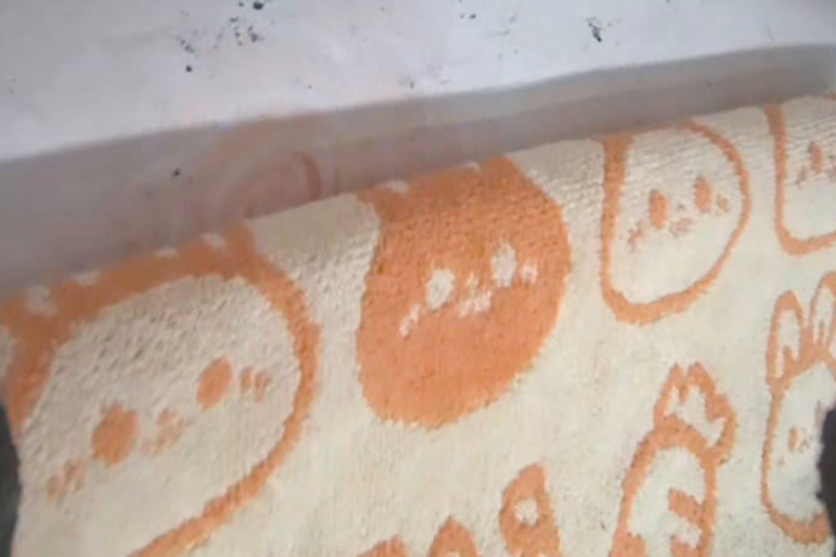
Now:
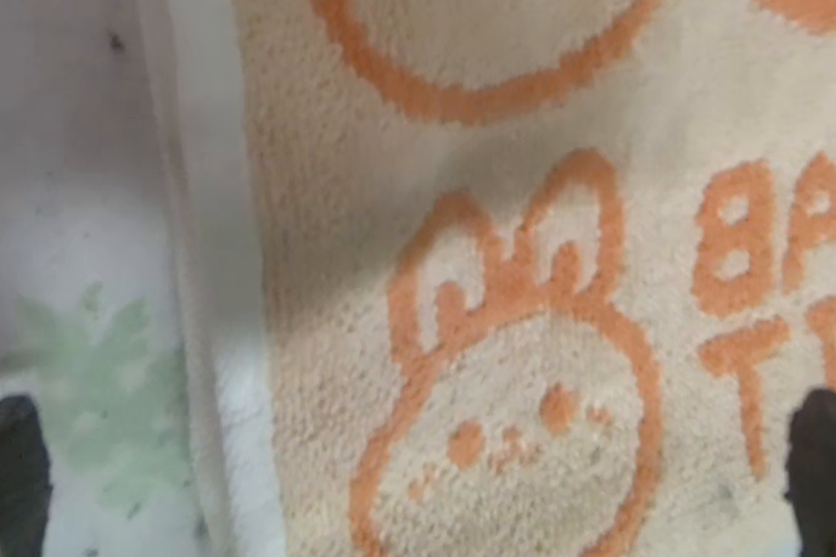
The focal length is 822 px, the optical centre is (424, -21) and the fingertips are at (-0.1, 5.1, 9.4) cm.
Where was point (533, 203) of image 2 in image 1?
out of view
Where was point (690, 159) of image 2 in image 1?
[329, 553]
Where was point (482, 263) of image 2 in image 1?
out of view
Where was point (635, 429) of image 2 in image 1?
out of view
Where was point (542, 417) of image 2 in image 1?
out of view
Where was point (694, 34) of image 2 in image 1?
[324, 457]
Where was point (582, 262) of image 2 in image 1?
out of view
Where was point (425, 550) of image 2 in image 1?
out of view
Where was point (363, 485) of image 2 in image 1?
out of view
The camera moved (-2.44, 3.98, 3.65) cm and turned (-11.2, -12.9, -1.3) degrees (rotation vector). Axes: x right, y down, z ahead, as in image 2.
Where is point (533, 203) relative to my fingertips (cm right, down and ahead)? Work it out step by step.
In image 1: out of view, so can't triangulate
Depth: about 11.2 cm
Right of the camera: about 1.5 cm
Down from the camera: about 2.9 cm
From the fingertips = (right, down, depth) - fingertips = (1.5, 2.9, 11.2) - (-0.1, 5.1, 9.4) = (1.6, -2.2, 1.8) cm
Is that point where the fingertips would close? no
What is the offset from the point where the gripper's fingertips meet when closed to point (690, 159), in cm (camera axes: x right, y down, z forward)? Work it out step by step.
In image 1: (329, 553)
Lens distortion: small
With the camera's turn undone = (329, 553) rotated by (11.2, 12.9, 1.3) degrees = (506, 339)
Disparity in x = 506 - 690 = -184 px
Pixels from centre = 506 - 424 = 82 px
Depth = (focal length * move right - pixels from centre * move ahead) / disparity = (822 * (-2.44) - 82 * 3.65) / (-184) = (-2005.68 - 299.3) / (-184) = -2304.98 / (-184) = 12.5 cm
Right of the camera: about 4.1 cm
Down from the camera: about 2.6 cm
From the fingertips = (right, down, depth) - fingertips = (4.1, 2.6, 12.5) - (-0.1, 5.1, 9.4) = (4.2, -2.5, 3.1) cm
Is that point where the fingertips would close? no
